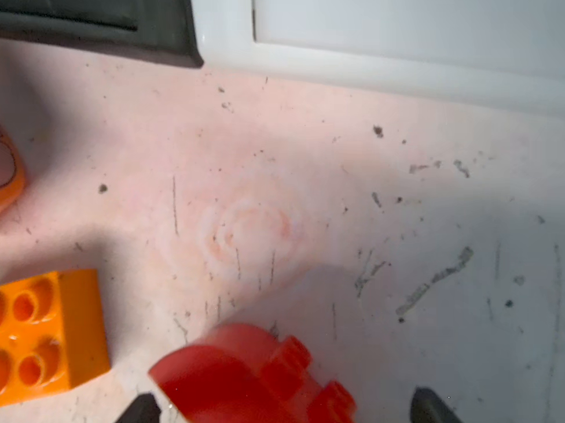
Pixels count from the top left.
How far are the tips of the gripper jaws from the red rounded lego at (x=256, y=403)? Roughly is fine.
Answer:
approximately 1 cm
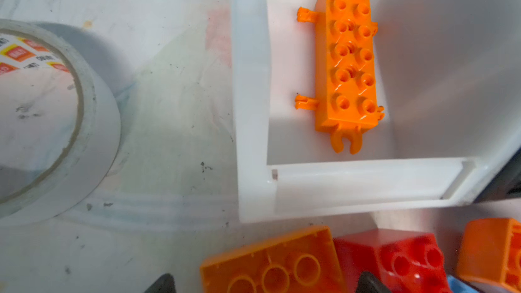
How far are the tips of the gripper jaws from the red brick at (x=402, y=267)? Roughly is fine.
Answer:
approximately 6 cm
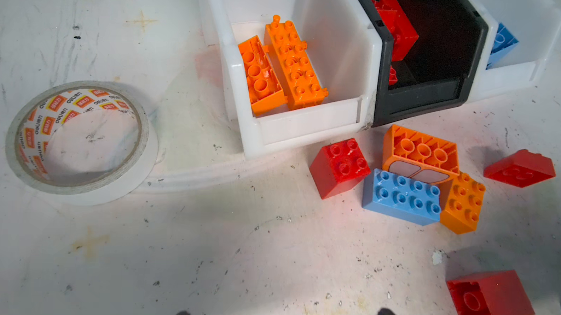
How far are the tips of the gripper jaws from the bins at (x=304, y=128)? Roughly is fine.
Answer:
approximately 14 cm
